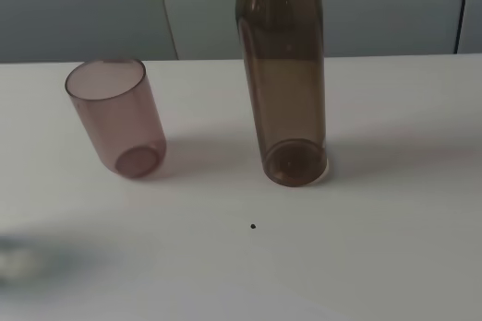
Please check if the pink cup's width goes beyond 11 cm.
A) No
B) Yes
A
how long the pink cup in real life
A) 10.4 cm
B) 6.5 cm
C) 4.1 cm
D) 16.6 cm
A
